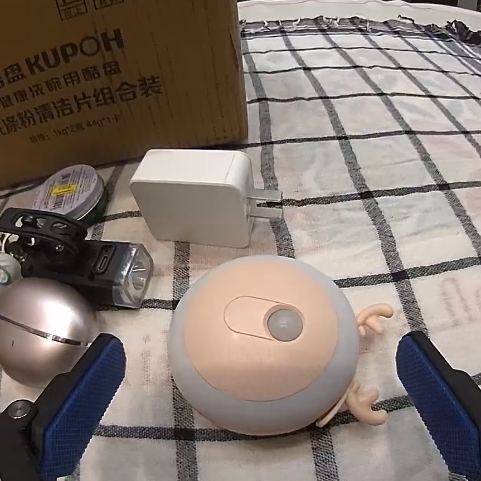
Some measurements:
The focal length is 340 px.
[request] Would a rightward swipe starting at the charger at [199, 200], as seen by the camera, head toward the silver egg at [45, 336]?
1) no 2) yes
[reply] 1) no
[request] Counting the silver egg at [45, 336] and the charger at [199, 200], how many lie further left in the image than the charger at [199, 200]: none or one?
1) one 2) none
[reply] 1) one
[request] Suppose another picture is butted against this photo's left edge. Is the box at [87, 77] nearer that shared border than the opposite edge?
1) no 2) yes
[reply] 2) yes
